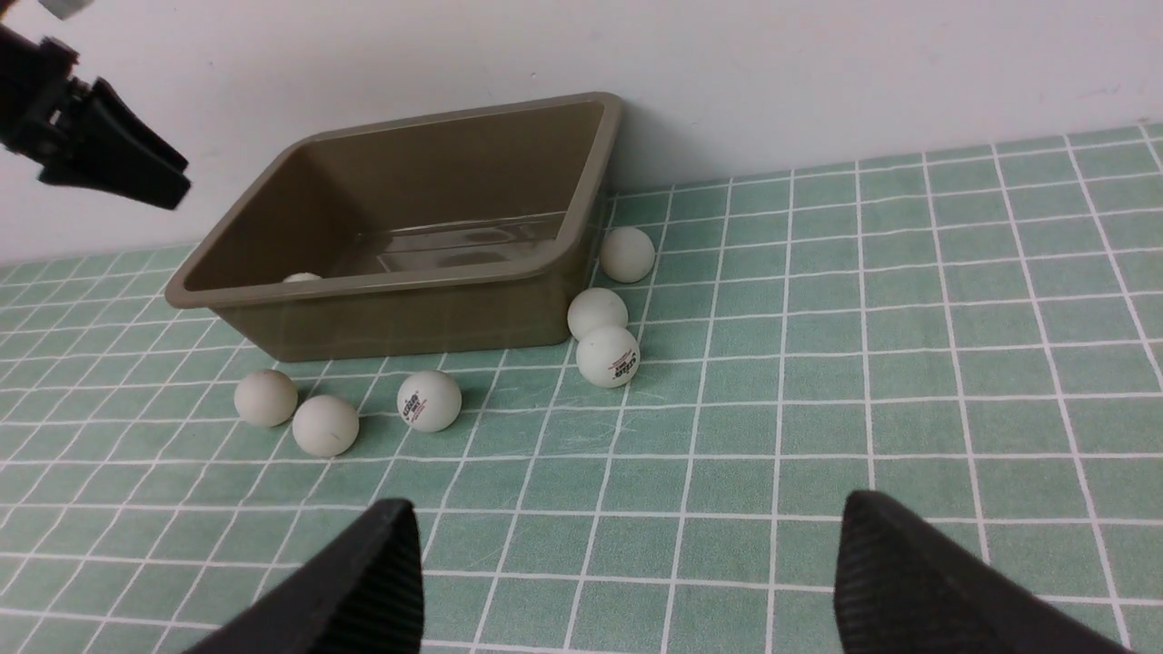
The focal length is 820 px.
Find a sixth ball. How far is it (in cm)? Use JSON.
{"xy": [627, 254], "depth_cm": 58.6}
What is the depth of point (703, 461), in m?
0.468
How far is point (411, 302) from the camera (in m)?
0.548
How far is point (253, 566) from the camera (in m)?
0.494
